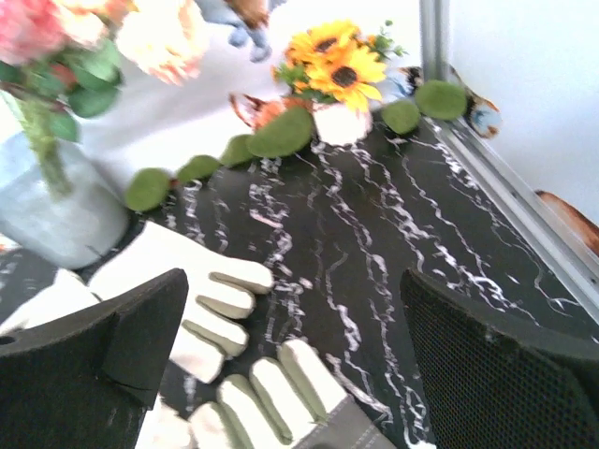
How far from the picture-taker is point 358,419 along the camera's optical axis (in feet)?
1.03

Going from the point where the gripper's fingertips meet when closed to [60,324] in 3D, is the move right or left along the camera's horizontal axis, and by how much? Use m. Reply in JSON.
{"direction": "left", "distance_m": 0.054}

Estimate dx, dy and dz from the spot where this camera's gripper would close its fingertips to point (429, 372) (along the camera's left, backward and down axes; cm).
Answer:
(-4.5, 3.0, 2.8)

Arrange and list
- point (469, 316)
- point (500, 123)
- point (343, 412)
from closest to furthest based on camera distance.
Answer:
point (469, 316) → point (343, 412) → point (500, 123)

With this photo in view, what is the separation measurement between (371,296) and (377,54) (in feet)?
1.03

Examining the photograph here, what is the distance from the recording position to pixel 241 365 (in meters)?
0.39

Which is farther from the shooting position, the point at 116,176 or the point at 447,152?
the point at 116,176

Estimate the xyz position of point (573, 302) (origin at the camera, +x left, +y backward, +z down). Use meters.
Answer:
(-0.251, -0.333, 0.068)

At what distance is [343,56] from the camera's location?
1.599 feet

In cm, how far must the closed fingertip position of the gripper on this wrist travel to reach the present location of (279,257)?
31.6

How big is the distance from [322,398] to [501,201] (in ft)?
1.00

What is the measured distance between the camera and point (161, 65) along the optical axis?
11.40 inches

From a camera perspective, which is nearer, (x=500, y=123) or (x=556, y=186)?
(x=556, y=186)

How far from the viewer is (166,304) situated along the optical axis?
0.12 metres

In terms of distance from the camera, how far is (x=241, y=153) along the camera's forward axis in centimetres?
61.3

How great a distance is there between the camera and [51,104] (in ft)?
1.18

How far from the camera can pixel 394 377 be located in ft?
1.10

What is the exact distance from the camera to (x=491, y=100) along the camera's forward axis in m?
0.49

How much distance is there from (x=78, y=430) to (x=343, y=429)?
0.926 ft

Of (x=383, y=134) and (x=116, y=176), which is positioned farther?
(x=116, y=176)

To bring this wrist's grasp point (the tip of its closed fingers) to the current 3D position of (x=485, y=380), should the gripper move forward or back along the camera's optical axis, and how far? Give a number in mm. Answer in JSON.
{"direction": "back", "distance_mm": 66}

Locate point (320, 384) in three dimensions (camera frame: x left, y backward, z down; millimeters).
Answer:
(-19, -339, 145)

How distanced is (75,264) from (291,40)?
46.2 centimetres

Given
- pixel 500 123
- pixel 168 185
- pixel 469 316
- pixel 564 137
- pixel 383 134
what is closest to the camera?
pixel 469 316

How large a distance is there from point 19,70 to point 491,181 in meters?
0.52

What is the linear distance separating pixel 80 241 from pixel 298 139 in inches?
14.00

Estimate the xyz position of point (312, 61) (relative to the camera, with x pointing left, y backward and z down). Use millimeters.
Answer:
(-16, -491, -225)
